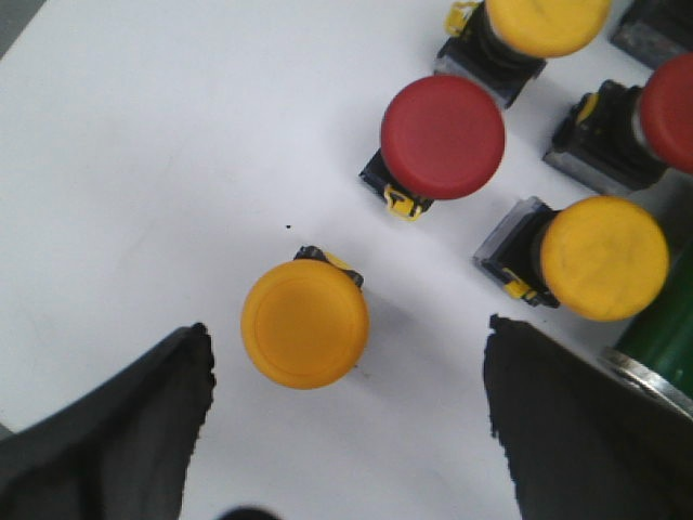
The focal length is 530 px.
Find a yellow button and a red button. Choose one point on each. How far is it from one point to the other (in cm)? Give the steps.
Yellow button: pixel (304, 320), depth ≈ 15.7 cm
Red button: pixel (444, 130), depth ≈ 16.0 cm
Gap in the image plane ≈ 7.0 cm
Depth gap = 16.0 - 15.7 = 0.3 cm
Distance = √(gap in the image plane² + depth gap²) = √(7.0² + 0.3²) = 7.0 cm
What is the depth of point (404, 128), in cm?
16.0
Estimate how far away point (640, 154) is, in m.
0.184
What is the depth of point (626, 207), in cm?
16.2
